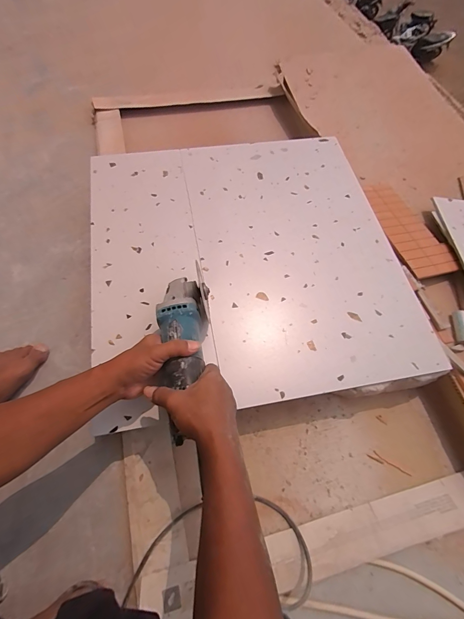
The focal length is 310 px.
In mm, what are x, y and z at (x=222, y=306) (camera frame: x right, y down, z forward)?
(-17, -5, 561)

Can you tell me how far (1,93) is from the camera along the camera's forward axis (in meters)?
0.978

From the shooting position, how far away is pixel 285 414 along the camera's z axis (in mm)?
595

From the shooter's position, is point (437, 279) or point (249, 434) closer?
point (249, 434)

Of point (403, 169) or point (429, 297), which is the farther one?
point (403, 169)

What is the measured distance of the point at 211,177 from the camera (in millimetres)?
692

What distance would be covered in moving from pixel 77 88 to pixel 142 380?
106.5 centimetres

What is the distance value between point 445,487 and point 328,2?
5.864 ft

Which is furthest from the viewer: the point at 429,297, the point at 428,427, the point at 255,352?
the point at 429,297

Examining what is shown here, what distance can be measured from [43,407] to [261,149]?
690 mm

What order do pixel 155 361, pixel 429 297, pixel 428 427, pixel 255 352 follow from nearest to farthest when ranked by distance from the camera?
pixel 155 361 → pixel 255 352 → pixel 428 427 → pixel 429 297

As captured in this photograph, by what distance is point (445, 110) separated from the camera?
1016 mm

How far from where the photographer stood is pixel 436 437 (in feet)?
1.984

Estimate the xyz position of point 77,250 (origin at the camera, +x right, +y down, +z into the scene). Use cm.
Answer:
(-36.4, -13.8, 71.6)

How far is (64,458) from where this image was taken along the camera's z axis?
541 millimetres

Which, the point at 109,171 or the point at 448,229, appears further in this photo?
the point at 448,229

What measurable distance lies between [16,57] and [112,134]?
0.591 meters

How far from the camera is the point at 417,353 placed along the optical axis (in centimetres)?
55.1

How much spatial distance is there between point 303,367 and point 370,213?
1.248 feet

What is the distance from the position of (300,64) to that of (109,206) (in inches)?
33.88

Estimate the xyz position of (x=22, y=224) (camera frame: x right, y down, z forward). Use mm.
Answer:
(-511, -207, 734)

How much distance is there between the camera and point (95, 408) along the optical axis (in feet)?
1.266

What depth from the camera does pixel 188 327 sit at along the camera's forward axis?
452 mm
